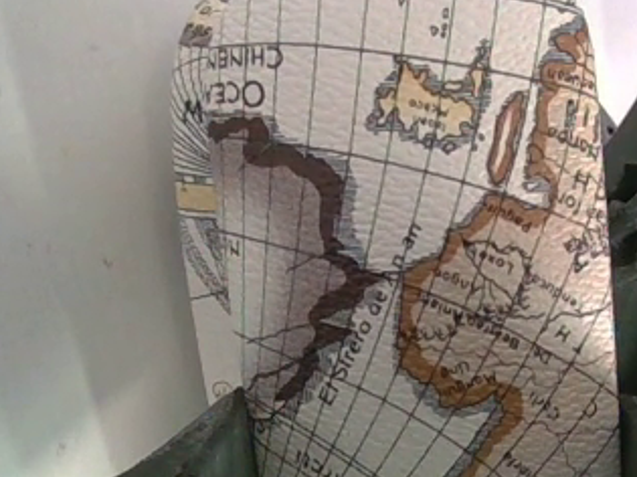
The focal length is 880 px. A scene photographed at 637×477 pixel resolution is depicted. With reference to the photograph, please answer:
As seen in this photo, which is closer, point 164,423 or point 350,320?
point 350,320

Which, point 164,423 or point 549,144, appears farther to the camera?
point 164,423

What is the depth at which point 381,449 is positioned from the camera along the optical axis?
13.0 cm

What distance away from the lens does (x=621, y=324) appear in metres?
0.164

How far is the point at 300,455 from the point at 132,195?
63 mm

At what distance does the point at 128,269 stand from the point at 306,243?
0.171ft

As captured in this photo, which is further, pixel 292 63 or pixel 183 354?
pixel 183 354

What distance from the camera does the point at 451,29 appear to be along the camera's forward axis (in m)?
0.123

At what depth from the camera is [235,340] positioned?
143 mm

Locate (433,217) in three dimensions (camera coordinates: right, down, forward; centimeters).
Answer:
(1.7, -0.3, 12.4)

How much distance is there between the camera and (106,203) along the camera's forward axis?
0.537ft

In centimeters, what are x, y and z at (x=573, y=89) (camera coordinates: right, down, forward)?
(3.6, -2.1, 12.1)

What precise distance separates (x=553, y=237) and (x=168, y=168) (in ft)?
0.274

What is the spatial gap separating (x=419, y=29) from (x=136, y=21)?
0.069 metres

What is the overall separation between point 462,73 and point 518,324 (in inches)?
1.44

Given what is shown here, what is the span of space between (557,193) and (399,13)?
0.033 metres

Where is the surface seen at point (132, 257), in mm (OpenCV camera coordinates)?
(-33, 4, 168)

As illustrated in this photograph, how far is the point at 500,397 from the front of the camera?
12.6 centimetres

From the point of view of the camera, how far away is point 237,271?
13.2 centimetres

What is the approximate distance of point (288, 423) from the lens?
0.133 meters

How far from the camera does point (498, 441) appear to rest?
0.417ft
